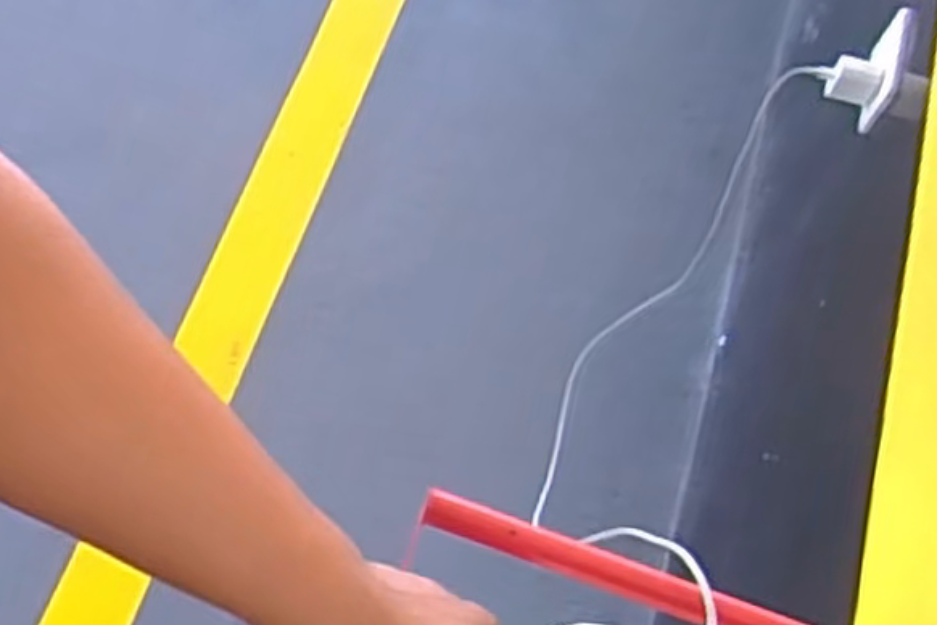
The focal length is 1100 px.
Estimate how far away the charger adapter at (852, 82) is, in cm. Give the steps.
Endpoints: (826, 74), (878, 90)
Real size ≈ 5.5 cm
Apparent size = √((878 − 826)² + (90 − 74)²) = 54 px
Distance from the camera = focal length × real size ÷ apparent size = 1100 × 5.5 ÷ 54 = 112.0 cm
